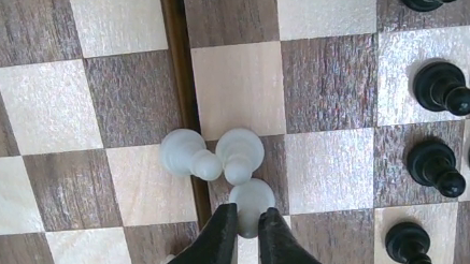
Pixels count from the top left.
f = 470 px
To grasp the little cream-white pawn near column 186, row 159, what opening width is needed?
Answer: 1.9 cm
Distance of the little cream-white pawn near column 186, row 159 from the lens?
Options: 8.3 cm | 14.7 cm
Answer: 14.7 cm
